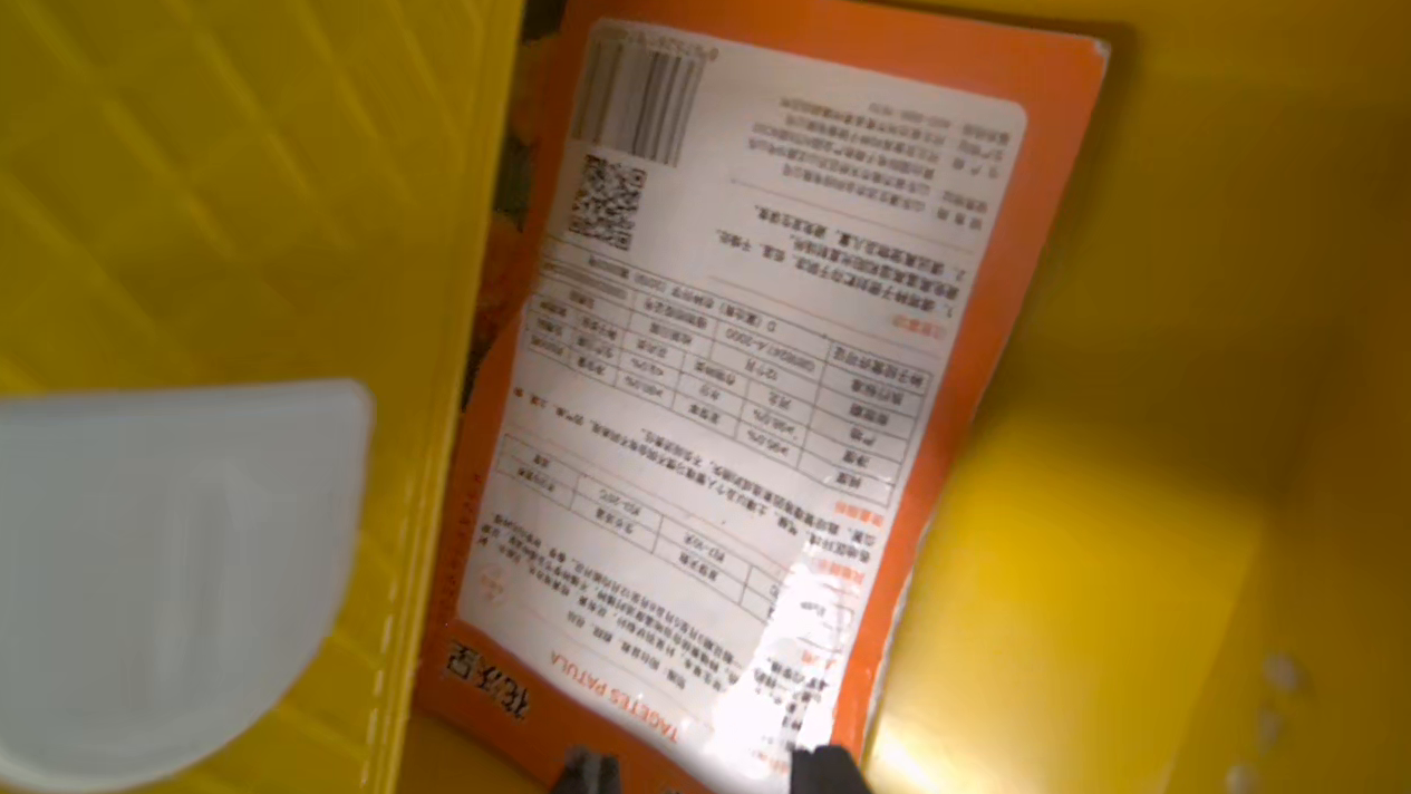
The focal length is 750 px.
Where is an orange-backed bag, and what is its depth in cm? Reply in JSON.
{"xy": [804, 160], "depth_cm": 13.6}
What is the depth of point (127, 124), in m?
0.067
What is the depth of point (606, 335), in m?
0.157
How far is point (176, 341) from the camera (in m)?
0.075
